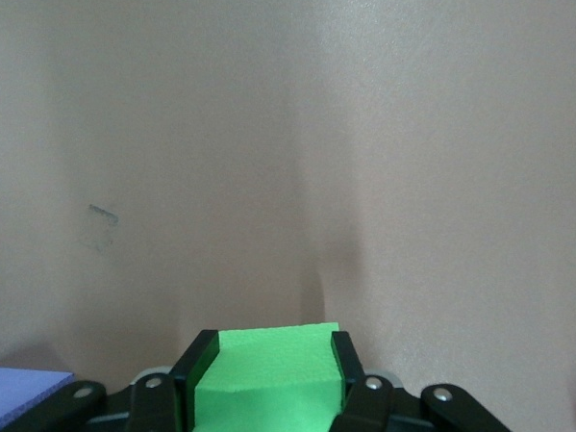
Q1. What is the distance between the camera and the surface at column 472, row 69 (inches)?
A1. 8.1 inches.

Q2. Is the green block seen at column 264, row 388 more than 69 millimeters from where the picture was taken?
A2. Yes.

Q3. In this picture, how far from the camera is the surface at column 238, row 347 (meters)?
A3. 0.161 meters.

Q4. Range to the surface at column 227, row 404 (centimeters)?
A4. 13.1 centimeters.

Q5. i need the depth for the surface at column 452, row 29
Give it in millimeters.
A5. 206 millimeters.

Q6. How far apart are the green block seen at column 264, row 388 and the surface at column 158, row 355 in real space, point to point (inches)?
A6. 4.6 inches.

